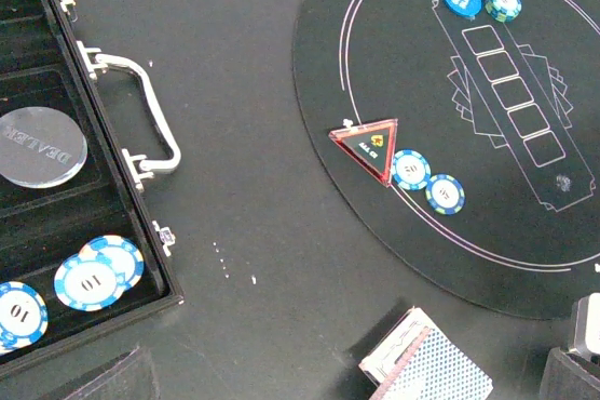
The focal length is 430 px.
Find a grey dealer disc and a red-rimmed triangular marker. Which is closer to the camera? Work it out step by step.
Grey dealer disc: pixel (41, 141), depth ~ 29.9 cm
Red-rimmed triangular marker: pixel (368, 143), depth ~ 38.7 cm
Compare the depths: 29.9 < 38.7
Closer: grey dealer disc
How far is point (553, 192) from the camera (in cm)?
43.7
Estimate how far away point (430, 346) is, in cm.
31.4
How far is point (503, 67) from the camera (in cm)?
47.2
